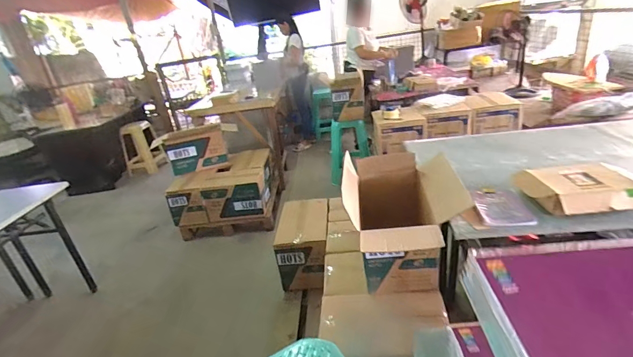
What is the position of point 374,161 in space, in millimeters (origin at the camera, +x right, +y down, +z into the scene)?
(268, -79, 1604)

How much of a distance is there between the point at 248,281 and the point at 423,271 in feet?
4.131

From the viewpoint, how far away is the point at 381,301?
1.270 metres

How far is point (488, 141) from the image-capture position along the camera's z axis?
1.931m

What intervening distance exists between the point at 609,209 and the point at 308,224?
125.7cm

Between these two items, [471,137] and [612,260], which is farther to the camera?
[471,137]

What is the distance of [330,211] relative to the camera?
79.53 inches

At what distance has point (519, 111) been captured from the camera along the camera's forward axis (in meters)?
2.541

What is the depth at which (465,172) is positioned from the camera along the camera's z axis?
1.542 meters

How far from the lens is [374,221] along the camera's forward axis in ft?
5.441

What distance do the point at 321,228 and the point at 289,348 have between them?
2.859 feet

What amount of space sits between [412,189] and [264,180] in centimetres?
155.5

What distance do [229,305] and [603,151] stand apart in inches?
83.11

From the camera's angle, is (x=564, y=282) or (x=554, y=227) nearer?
(x=564, y=282)

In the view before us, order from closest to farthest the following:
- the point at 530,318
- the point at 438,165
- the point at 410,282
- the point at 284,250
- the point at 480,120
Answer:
the point at 530,318
the point at 410,282
the point at 438,165
the point at 284,250
the point at 480,120

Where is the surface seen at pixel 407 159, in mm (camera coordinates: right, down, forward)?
(418, -88, 1580)

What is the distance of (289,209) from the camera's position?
6.657 feet

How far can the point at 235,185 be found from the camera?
8.646 ft

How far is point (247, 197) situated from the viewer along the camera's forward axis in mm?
2675

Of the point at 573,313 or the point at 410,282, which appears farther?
the point at 410,282

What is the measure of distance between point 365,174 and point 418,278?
0.551 m

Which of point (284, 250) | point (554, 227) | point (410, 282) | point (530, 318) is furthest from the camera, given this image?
point (284, 250)

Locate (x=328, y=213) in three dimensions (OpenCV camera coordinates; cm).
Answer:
(6.6, 20.2, 198.9)
